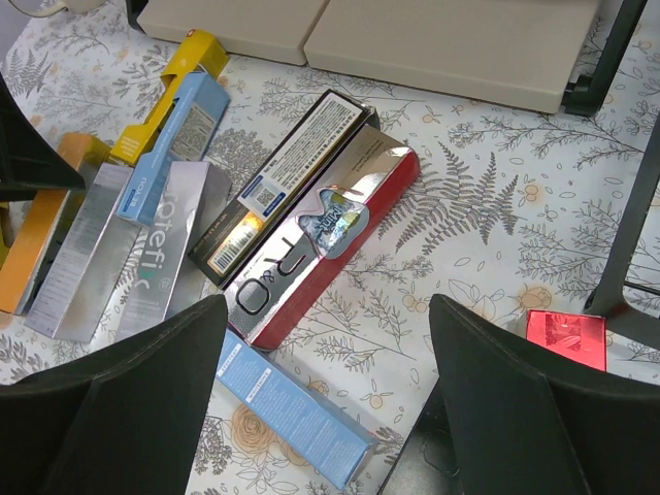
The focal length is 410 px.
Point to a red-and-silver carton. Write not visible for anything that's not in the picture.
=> [325, 242]
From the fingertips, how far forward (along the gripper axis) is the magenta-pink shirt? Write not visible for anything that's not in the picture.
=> not visible
